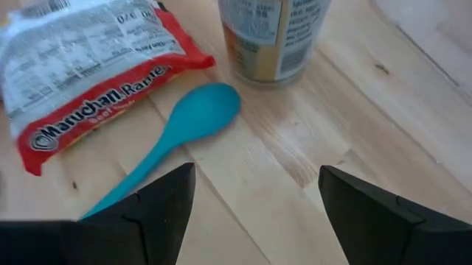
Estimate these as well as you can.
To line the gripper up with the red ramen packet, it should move 97 millimetres left and 52 millimetres up.
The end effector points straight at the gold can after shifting 5 millimetres right and 63 millimetres up.
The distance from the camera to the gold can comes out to 109 millimetres.
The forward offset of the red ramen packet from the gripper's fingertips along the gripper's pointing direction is 54 millimetres.
